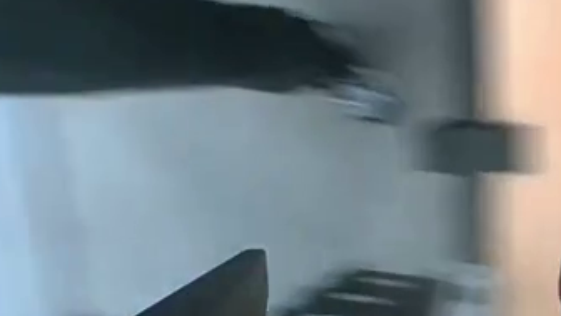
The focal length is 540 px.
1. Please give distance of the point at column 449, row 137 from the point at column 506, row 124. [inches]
That's roughly 1.2 inches.
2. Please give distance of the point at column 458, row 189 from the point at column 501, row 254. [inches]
That's roughly 1.7 inches.
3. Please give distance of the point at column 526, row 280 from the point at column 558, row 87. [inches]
That's roughly 4.1 inches.
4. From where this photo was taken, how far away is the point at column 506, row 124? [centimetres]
Roughly 26.5 centimetres.
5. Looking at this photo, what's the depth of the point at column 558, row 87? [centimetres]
The depth is 24.8 centimetres.
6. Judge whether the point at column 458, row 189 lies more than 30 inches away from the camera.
no
